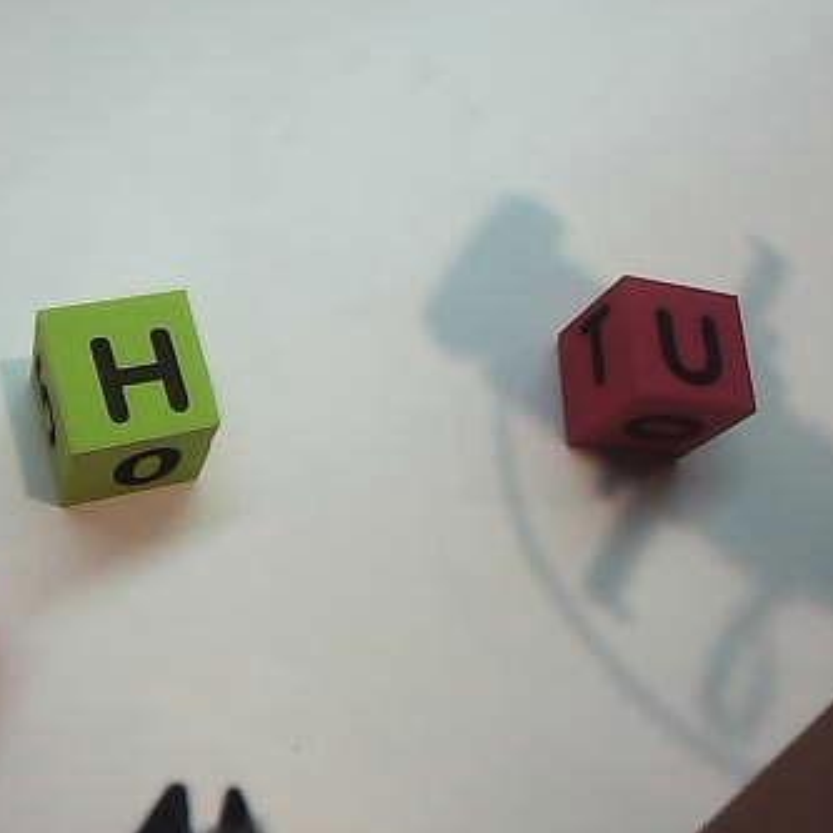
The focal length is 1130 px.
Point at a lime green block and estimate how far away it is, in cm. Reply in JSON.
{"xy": [126, 401], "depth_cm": 36.2}
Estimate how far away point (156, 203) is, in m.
0.456
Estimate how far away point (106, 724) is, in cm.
36.5
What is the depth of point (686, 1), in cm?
59.4
